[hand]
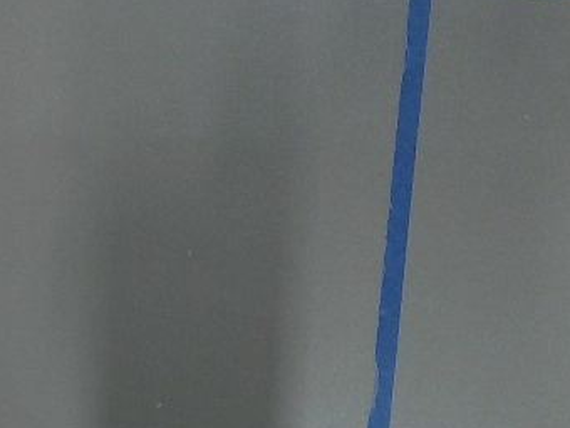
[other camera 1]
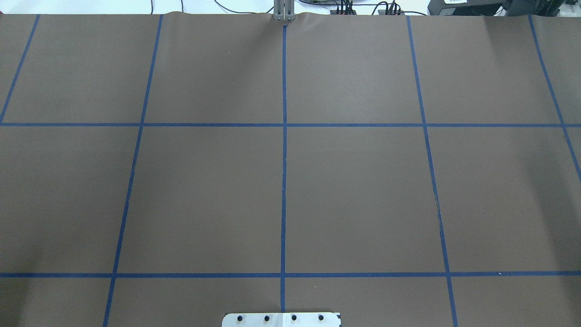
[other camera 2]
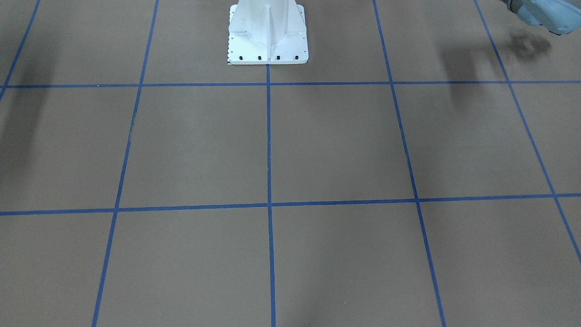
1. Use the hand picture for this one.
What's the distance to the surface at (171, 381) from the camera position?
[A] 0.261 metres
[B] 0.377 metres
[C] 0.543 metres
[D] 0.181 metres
B
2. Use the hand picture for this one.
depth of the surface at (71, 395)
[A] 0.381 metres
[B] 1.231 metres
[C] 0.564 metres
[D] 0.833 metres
A
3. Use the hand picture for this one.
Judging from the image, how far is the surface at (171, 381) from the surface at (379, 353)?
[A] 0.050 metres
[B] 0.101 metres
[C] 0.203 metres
B
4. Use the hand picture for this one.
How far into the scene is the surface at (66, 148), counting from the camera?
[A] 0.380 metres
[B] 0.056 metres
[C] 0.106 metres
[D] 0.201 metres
A
